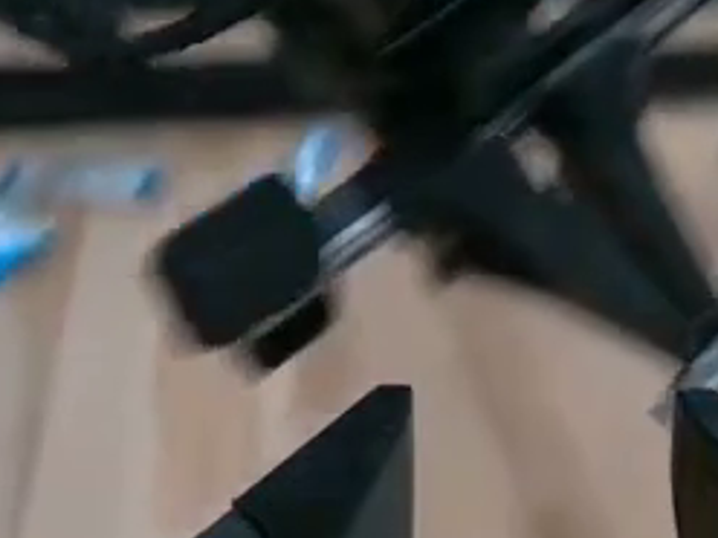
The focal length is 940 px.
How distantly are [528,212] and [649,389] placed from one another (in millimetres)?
218

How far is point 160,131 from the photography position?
0.627m

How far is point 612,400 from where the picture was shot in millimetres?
408

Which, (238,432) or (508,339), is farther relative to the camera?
(508,339)

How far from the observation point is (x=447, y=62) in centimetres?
23.2

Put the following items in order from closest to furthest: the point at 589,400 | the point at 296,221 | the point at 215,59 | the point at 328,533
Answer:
the point at 328,533
the point at 296,221
the point at 589,400
the point at 215,59

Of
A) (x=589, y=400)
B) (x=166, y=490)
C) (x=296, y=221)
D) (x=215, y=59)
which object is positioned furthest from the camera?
(x=215, y=59)

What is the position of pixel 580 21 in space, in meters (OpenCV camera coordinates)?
(0.056, -0.062, 0.234)

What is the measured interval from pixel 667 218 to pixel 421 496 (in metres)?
0.180

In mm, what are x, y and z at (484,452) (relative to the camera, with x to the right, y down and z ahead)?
(53, 75, 385)

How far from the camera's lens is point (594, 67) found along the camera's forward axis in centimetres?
22.9

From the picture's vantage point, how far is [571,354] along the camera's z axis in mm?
435

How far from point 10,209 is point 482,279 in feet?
1.184

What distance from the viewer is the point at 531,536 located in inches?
13.74

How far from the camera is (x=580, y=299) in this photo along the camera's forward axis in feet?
0.759

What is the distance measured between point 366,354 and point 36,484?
14.7 cm

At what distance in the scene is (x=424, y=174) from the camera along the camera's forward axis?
0.226m

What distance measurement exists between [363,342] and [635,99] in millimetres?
236

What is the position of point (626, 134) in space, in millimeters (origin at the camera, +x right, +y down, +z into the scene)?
(67, -34, 230)

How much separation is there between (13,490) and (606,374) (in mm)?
250

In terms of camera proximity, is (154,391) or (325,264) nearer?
(325,264)

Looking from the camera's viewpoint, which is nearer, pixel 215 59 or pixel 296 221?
pixel 296 221

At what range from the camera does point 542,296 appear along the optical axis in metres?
0.243
